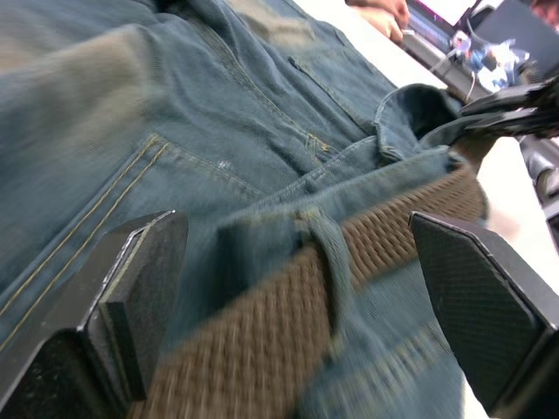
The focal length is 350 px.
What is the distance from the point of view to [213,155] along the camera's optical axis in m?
0.181

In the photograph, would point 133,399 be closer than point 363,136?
Yes

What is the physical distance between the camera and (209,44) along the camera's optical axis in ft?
0.822

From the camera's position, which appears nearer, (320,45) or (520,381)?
(520,381)

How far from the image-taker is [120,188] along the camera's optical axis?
13.3 cm

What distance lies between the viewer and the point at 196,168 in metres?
0.166

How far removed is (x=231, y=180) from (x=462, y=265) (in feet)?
0.396

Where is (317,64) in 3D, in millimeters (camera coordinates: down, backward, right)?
(-148, -346, 42)

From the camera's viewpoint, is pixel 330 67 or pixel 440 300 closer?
pixel 440 300

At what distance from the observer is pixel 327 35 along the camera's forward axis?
1.364ft

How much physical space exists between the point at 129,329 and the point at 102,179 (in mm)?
87

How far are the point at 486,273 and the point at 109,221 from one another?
11.7 cm

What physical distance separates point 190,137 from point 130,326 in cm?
13.3

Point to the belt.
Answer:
(261, 340)

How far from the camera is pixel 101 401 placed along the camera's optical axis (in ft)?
0.202

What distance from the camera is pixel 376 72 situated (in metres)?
0.420

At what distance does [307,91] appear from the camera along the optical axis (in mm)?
292

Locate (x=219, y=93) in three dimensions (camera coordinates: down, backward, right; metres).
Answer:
(-0.075, -0.222, -0.037)
